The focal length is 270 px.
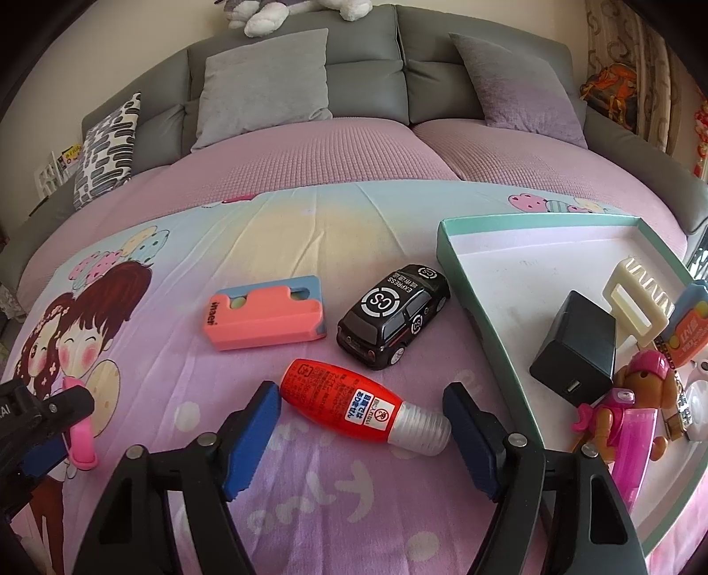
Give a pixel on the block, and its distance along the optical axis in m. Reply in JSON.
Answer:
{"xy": [260, 319], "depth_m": 0.136}

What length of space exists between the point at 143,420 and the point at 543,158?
63.5cm

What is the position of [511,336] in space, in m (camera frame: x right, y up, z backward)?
(0.086, -0.014, -0.136)

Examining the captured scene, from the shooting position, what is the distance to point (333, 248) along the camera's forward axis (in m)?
0.197

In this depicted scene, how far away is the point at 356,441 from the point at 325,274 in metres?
0.108

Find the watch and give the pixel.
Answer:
(82, 438)

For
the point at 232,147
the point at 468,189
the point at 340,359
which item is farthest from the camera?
the point at 232,147

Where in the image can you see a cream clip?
[636,295]

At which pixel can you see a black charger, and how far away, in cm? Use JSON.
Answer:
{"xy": [575, 349], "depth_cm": 9.4}

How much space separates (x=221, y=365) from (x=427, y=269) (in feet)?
0.437

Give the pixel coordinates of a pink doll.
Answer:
(629,398)

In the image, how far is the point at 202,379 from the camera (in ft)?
0.442

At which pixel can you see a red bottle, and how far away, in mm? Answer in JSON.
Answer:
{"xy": [354, 398], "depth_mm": 106}

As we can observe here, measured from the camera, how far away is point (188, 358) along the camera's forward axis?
5.62 inches

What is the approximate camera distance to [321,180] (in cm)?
32.4

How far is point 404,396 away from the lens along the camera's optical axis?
12.4 cm

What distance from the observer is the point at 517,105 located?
0.484 m

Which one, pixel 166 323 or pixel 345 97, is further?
pixel 345 97

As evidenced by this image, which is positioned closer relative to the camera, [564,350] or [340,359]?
[564,350]

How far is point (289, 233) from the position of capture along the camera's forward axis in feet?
0.703

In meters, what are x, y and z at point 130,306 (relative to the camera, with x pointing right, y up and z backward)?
(-0.195, 0.005, -0.173)

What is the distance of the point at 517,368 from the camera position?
124 millimetres

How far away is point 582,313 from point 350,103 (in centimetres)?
81.6
